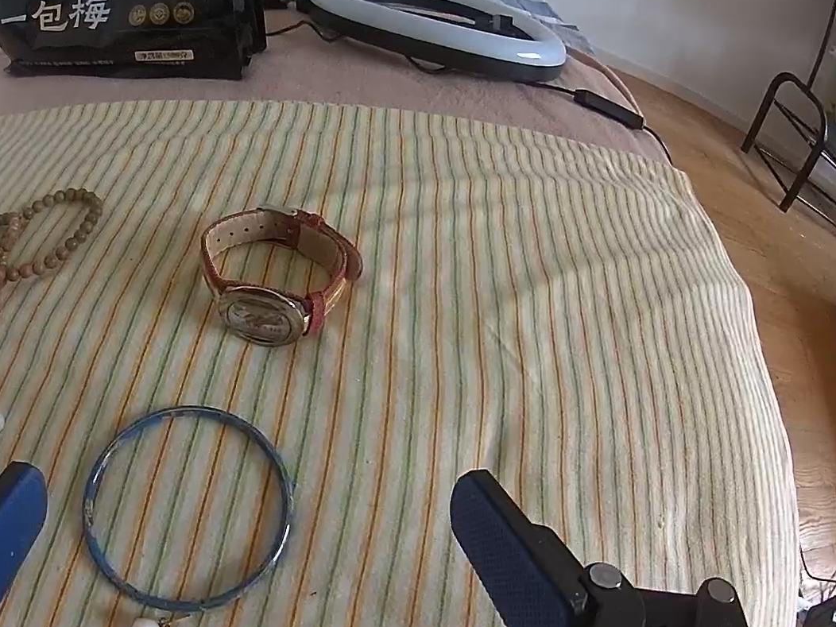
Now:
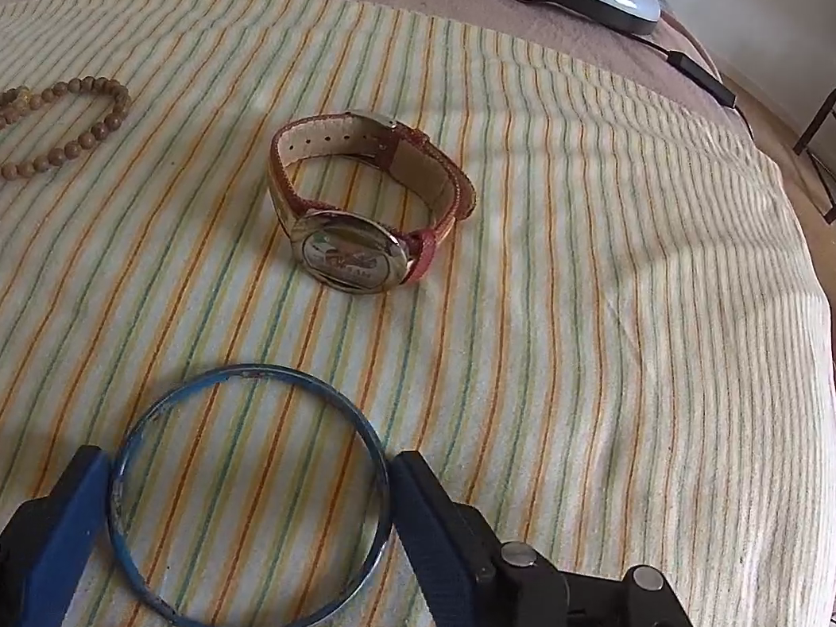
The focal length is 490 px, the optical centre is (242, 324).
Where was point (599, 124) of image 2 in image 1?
[488, 177]
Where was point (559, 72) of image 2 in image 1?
[455, 137]
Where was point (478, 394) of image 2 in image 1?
[372, 410]
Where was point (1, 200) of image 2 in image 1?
[2, 294]
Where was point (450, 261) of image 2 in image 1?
[347, 312]
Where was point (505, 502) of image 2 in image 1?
[409, 488]
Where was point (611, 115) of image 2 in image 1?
[502, 167]
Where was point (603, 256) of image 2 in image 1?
[485, 289]
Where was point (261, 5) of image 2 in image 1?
[198, 115]
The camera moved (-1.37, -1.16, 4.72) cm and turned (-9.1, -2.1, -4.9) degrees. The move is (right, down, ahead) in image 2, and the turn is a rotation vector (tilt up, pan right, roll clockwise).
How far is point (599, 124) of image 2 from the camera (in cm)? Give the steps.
Same point in image 1: (488, 177)
Lens distortion: too large to triangulate
Depth: about 16.7 cm
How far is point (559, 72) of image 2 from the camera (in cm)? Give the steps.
Same point in image 1: (455, 137)
Lens distortion: too large to triangulate
Depth: about 18.9 cm
